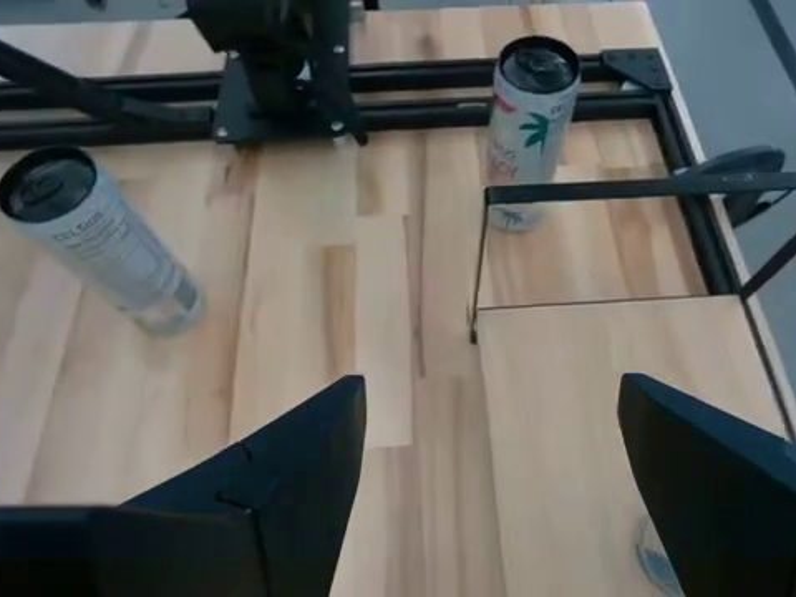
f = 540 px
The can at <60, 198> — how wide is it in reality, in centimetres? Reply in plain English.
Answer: 5.3 cm
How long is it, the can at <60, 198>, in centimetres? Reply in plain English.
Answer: close to 15.7 cm
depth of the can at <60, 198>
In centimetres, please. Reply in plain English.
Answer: Depth: 30.2 cm.
